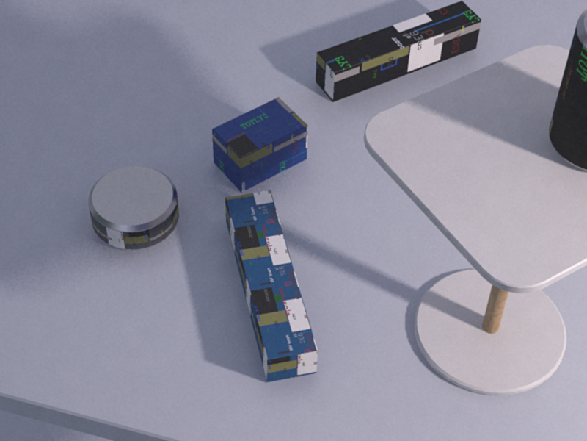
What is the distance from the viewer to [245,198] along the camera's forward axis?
107.1 cm

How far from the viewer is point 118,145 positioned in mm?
1166

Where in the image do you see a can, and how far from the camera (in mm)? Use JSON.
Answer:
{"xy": [133, 207], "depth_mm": 1063}

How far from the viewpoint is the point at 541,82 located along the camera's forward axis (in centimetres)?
89.7

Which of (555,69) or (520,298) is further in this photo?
(520,298)

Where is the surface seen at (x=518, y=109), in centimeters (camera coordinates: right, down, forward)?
(17.6, -8.7, 87.6)

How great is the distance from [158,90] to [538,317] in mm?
479

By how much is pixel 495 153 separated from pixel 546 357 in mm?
238

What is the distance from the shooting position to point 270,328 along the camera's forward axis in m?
0.973

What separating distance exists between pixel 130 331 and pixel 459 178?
1.159 feet

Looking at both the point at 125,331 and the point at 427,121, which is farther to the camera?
the point at 125,331

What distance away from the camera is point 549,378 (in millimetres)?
988

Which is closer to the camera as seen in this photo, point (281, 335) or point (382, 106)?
point (281, 335)

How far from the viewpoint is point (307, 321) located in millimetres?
979

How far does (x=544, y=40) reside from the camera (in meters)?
1.288

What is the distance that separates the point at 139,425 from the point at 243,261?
0.176 metres

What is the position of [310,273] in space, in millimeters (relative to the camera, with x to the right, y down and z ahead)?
(16, 50, 1060)

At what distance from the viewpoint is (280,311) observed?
3.233 feet
